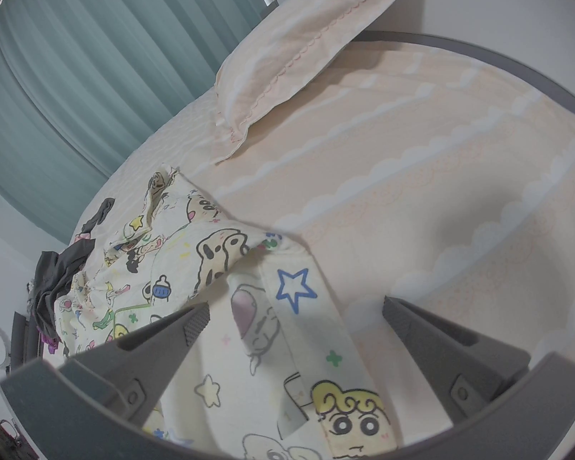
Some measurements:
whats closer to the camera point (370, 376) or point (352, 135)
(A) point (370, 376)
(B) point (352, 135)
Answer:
A
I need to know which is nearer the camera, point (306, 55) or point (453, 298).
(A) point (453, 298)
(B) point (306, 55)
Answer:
A
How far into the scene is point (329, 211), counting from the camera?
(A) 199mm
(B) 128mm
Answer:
B
